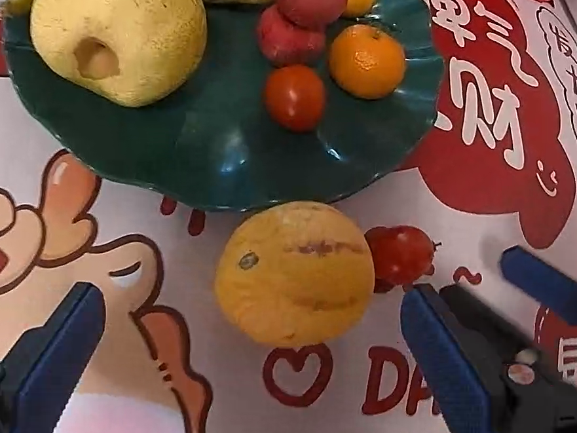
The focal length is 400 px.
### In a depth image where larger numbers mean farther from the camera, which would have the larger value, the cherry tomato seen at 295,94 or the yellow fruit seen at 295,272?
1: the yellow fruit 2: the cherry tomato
2: the cherry tomato

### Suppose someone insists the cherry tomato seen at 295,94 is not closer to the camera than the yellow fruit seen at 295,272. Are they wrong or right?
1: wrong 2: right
2: right

